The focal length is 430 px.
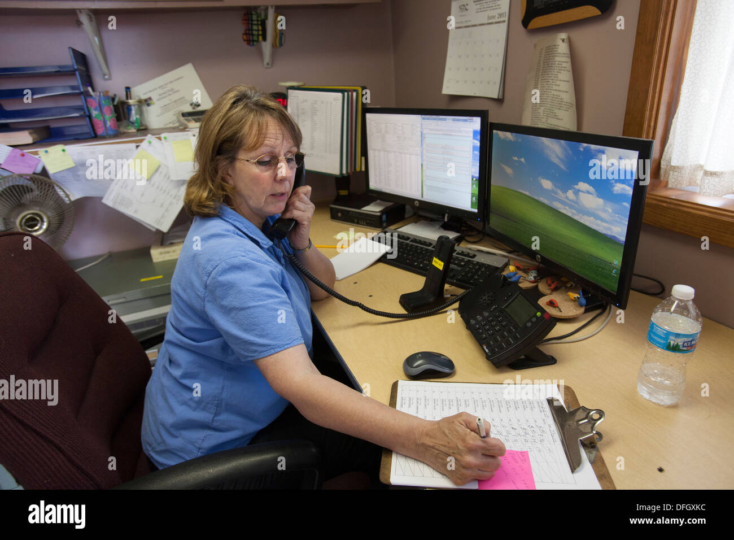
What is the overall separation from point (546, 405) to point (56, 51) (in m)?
2.06

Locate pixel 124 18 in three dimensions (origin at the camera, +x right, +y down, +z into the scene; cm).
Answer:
(-96, -100, 171)

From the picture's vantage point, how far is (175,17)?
1.77 m

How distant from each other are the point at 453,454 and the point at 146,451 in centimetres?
75

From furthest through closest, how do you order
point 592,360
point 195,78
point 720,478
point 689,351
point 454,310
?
point 195,78 → point 454,310 → point 592,360 → point 689,351 → point 720,478

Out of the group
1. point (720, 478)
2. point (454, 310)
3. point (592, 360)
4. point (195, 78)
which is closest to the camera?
point (720, 478)

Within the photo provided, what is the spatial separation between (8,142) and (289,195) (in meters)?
1.12

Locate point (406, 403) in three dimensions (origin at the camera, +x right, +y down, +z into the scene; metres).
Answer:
(0.08, 0.26, 0.83)

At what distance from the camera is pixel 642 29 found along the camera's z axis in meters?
1.02

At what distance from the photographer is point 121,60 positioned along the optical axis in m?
1.74

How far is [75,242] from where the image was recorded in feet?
6.05

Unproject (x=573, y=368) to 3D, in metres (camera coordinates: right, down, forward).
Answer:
(0.43, 0.21, 0.90)

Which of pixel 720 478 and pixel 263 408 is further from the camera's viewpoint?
pixel 263 408

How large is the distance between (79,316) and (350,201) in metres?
1.19

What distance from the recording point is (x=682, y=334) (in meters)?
0.76

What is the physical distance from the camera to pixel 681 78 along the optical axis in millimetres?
1029

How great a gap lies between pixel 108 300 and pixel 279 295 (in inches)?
42.6

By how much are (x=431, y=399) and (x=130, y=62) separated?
1796 mm

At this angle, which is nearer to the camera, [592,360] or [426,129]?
[592,360]

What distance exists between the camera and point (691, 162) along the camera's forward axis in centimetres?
102

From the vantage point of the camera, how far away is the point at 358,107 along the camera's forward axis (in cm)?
174

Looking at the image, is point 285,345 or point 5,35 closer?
point 285,345

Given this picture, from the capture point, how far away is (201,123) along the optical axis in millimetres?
1006
